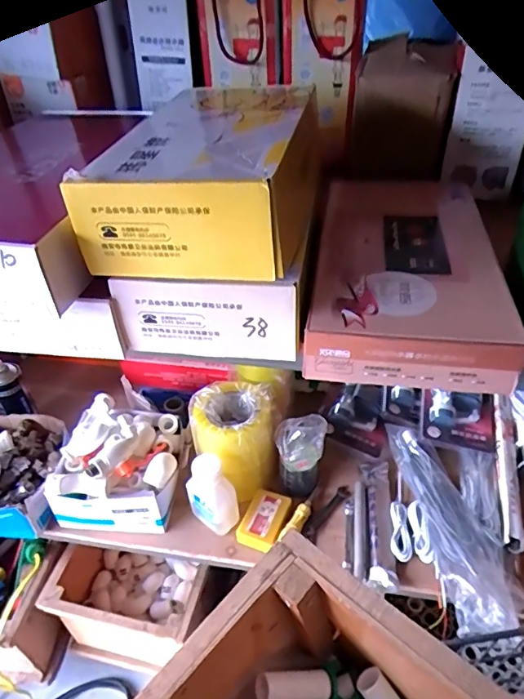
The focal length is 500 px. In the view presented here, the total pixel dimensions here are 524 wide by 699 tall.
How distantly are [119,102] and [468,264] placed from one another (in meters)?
0.573

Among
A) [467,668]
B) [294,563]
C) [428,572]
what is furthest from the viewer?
[428,572]

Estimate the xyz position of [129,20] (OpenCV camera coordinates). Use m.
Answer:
(-0.183, -0.453, 0.693)

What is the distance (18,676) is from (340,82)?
1339 mm

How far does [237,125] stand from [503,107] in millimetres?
395

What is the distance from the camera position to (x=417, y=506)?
0.866 meters

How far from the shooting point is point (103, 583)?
3.853 ft

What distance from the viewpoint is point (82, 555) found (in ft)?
3.782

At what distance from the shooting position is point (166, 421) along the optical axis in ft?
2.979

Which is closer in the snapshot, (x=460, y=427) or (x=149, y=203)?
(x=149, y=203)

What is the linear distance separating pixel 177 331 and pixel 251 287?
0.093 m

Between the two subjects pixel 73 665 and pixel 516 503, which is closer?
pixel 516 503

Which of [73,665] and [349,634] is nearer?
[349,634]

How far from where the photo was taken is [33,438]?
967mm

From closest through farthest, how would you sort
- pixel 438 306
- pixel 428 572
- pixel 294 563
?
pixel 294 563
pixel 438 306
pixel 428 572

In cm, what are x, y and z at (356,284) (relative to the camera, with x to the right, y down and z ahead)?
(9.1, -6.3, 48.4)

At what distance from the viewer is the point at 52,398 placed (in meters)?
1.128

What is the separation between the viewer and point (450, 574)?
763 mm

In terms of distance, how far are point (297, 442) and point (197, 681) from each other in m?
0.511

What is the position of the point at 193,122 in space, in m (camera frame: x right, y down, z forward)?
(-0.074, -0.243, 0.538)

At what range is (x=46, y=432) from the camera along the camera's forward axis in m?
0.973

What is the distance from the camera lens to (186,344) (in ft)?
1.587

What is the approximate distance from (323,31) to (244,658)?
0.770 m
